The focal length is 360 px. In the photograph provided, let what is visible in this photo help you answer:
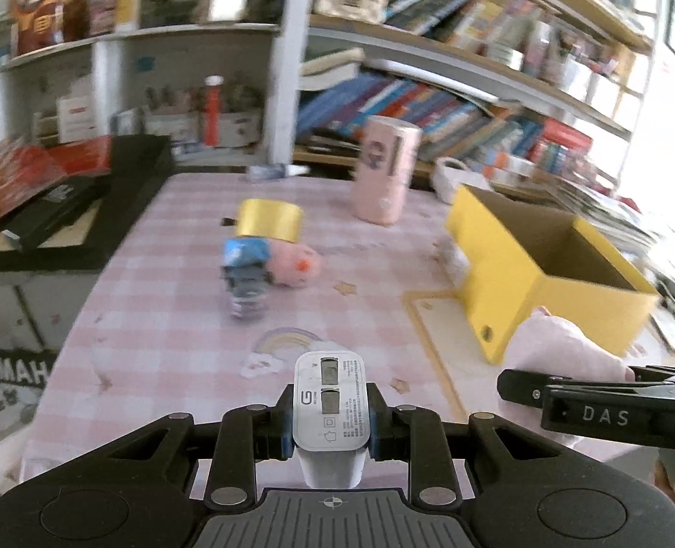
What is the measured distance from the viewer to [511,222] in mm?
480

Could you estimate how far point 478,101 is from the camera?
2.416ft

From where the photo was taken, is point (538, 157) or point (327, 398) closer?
point (327, 398)

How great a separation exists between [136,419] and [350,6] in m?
0.70

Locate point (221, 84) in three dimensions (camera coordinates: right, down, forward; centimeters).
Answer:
(-28.6, -48.2, 77.2)

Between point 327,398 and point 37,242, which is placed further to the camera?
point 37,242

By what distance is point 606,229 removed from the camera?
0.65 m

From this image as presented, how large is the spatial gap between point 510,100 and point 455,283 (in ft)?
2.34

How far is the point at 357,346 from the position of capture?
33.9 cm

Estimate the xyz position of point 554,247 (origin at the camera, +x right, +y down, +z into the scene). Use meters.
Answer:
(0.358, -0.051, 0.511)

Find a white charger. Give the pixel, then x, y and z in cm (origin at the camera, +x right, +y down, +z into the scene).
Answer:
[331,402], at (-0.2, 4.3, 11.4)

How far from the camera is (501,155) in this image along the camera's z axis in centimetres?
76.4

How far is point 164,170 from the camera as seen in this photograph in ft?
1.97

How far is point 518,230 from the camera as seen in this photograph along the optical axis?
48.9 centimetres

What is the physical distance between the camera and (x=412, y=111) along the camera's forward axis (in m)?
0.74

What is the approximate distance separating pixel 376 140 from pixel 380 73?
1.016 feet

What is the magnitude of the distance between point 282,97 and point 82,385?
57.2 centimetres

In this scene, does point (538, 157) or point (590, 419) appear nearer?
point (590, 419)
